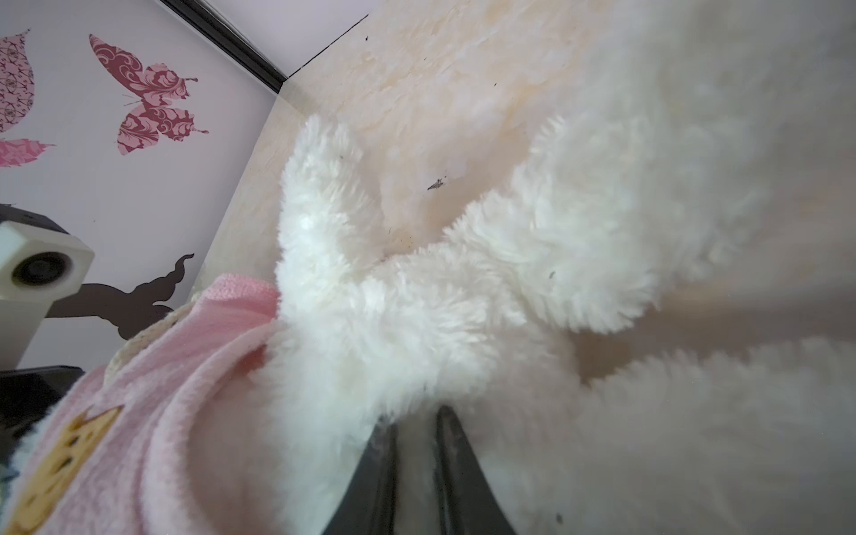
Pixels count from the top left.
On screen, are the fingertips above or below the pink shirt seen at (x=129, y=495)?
above
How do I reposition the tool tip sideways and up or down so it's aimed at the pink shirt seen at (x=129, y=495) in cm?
left 8.0, then down 0.8
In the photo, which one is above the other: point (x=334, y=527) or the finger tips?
the finger tips
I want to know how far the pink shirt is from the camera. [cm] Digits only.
8.5
